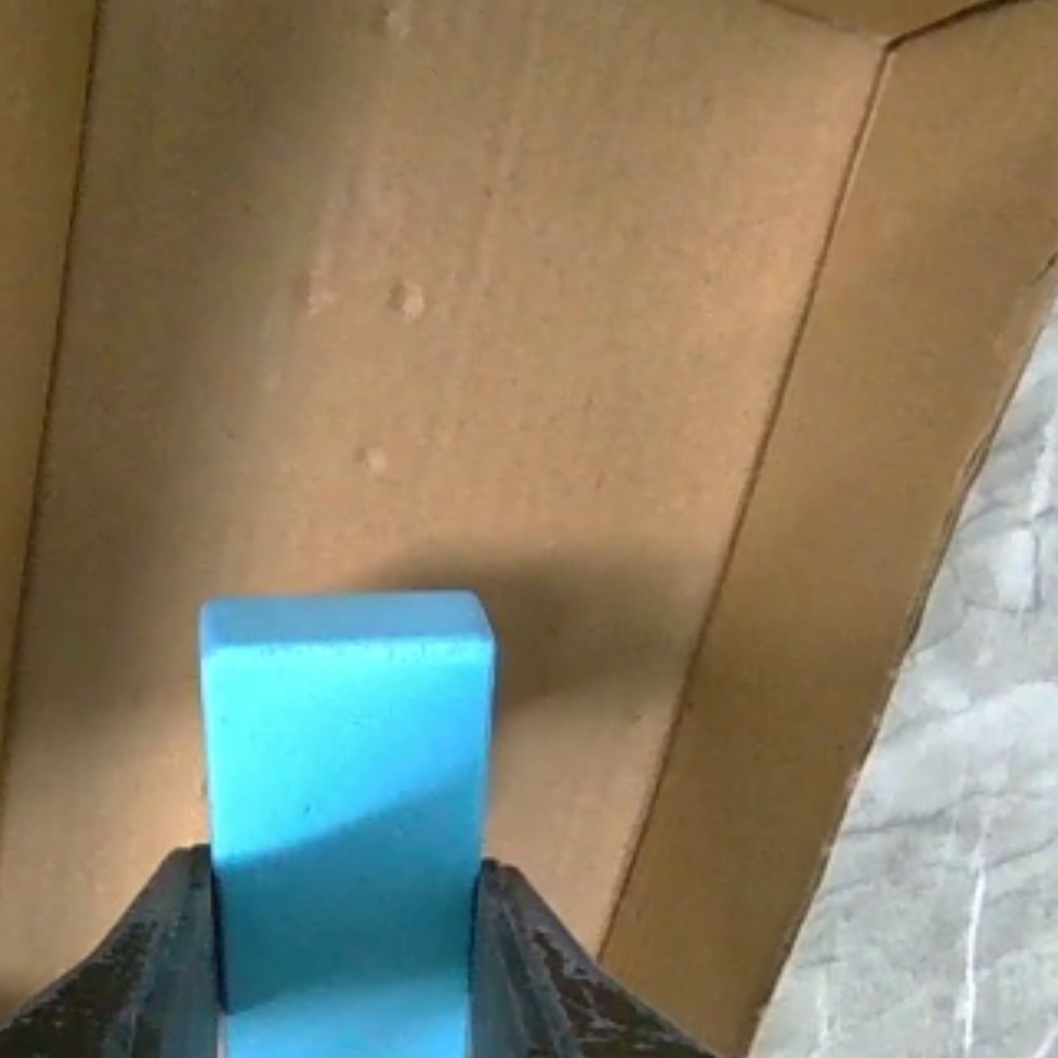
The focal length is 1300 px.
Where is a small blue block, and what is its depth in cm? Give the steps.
Pixel: (347, 700)
Opposite edges: (212, 840), (482, 840)
Apparent size = 482 - 212 = 270 px
True size ~ 2.8 cm
Distance from the camera = focal length * true size / apparent size = 1300 * 2.8 / 270 = 13.5 cm
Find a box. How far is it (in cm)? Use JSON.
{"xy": [581, 271], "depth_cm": 15.4}
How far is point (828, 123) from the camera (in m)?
0.148
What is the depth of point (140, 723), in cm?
17.6
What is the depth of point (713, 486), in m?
0.164
